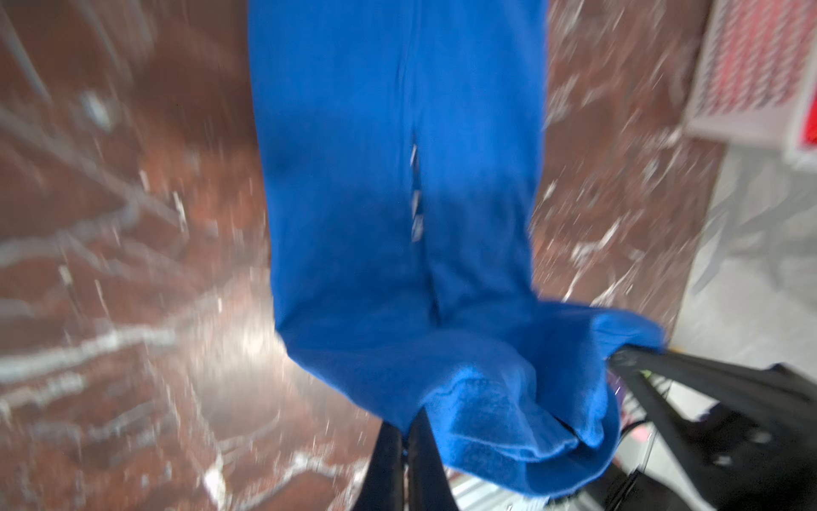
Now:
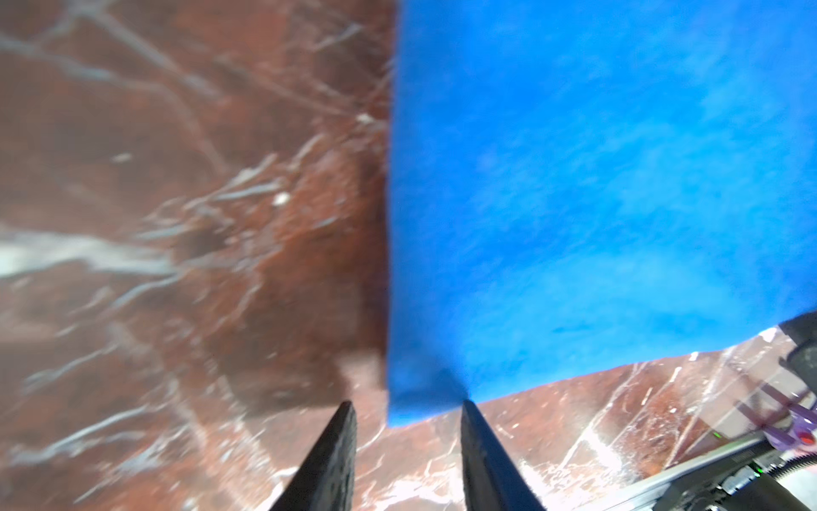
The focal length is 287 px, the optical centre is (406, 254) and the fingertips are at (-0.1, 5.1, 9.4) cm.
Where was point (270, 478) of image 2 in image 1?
[214, 448]
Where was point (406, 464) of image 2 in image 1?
[298, 438]
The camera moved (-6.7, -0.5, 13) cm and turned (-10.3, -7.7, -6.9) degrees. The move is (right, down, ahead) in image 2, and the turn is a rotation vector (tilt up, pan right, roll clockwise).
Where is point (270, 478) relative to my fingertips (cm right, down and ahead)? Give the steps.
In image 1: (214, 448)
Lens distortion: small
Without the rotation = (214, 448) rotated by (10.3, 7.7, 6.9) degrees = (264, 352)
Disparity in y = 352 − 478 = -126 px
Pixels from centre = 352 − 254 = 98 px
Depth = (focal length × move down − pixels from centre × move ahead) / disparity = (287 × (-0.5) − 98 × 13) / (-126) = (-143.5 − 1274) / (-126) = -1417.5 / (-126) = 11.2 cm
Right of the camera ≈ -5.3 cm
Down from the camera ≈ 8.2 cm
From the fingertips = (right, down, depth) − fingertips = (-5.3, 8.2, 11.2) − (-0.1, 5.1, 9.4) = (-5.2, 3.1, 1.8) cm
If I closed now, would that point be between the fingertips? no
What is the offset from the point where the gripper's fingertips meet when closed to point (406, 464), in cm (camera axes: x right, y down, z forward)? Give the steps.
In image 1: (298, 438)
Lens distortion: small
Without the rotation = (298, 438) rotated by (10.3, 7.7, 6.9) degrees = (332, 356)
Disparity in y = 356 − 464 = -108 px
Pixels from centre = 356 − 254 = 102 px
Depth = (focal length × move down − pixels from centre × move ahead) / disparity = (287 × (-0.5) − 102 × 13) / (-108) = (-143.5 − 1326) / (-108) = -1469.5 / (-108) = 13.6 cm
Right of the camera ≈ 0.0 cm
Down from the camera ≈ 9.3 cm
From the fingertips = (right, down, depth) − fingertips = (0.0, 9.3, 13.6) − (-0.1, 5.1, 9.4) = (0.1, 4.2, 4.2) cm
If I closed now, would that point be between the fingertips? no
